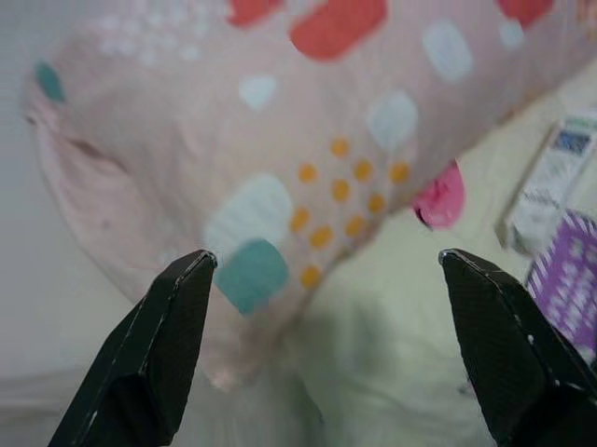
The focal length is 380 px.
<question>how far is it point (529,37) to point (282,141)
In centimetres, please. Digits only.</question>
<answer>22.9</answer>
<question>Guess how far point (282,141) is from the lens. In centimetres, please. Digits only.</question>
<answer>25.4</answer>
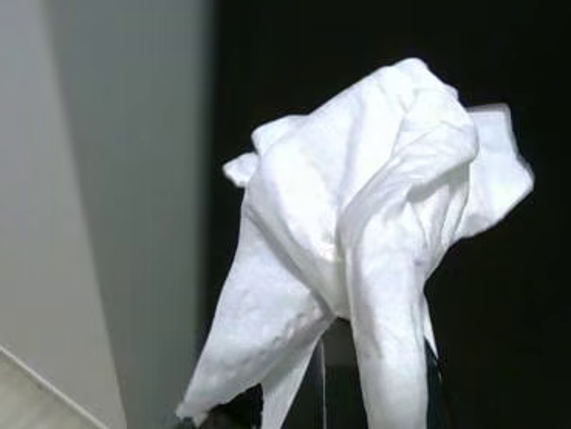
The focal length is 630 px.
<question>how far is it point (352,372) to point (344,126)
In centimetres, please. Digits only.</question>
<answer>5.6</answer>
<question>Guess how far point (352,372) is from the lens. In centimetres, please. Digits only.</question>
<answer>8.0</answer>
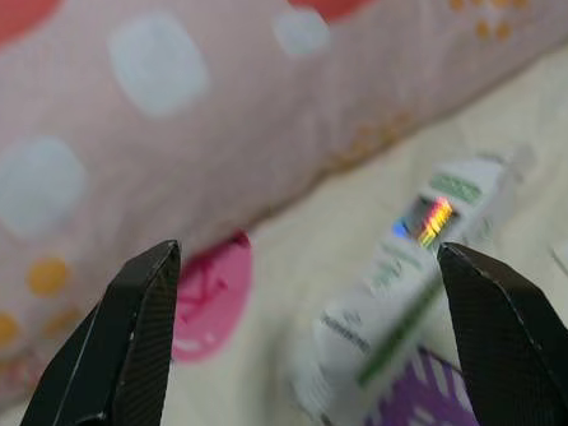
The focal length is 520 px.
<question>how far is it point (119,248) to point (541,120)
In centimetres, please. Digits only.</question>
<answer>23.5</answer>
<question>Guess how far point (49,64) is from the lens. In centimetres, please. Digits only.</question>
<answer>20.6</answer>
